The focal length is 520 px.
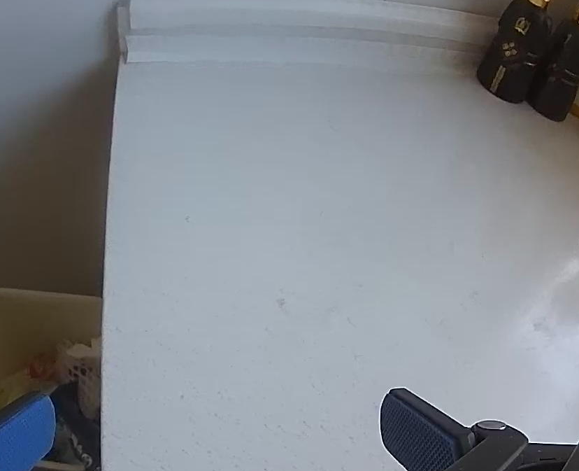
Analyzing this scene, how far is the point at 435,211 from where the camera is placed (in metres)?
0.41

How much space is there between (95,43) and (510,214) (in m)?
0.43

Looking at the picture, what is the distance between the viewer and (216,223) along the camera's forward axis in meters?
0.37

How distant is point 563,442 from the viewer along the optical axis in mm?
303

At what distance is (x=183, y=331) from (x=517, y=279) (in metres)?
0.26

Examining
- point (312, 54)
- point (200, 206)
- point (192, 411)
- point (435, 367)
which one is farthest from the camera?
point (312, 54)

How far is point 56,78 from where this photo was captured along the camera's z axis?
1.637 ft

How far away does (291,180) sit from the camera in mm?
407

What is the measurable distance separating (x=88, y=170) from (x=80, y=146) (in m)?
0.04

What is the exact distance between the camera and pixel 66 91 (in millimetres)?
514

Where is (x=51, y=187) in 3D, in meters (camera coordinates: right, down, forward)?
(-0.297, -0.065, 0.611)

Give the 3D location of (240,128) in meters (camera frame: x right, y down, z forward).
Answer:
(-0.041, -0.091, 0.439)

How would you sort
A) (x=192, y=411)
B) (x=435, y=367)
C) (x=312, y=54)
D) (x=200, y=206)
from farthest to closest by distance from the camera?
(x=312, y=54) → (x=200, y=206) → (x=435, y=367) → (x=192, y=411)

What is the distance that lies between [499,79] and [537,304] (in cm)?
28.3

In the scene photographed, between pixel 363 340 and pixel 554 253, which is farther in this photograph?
pixel 554 253

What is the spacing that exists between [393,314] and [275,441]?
4.68 inches

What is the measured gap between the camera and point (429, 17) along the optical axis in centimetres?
53.6

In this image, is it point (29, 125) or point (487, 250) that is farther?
point (29, 125)

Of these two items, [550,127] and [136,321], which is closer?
[136,321]

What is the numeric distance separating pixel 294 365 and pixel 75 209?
0.46 metres

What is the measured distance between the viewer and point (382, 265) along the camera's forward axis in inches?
14.54

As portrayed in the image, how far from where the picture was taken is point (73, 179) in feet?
2.01

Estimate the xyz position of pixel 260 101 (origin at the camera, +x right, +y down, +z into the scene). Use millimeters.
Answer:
(-25, -121, 466)
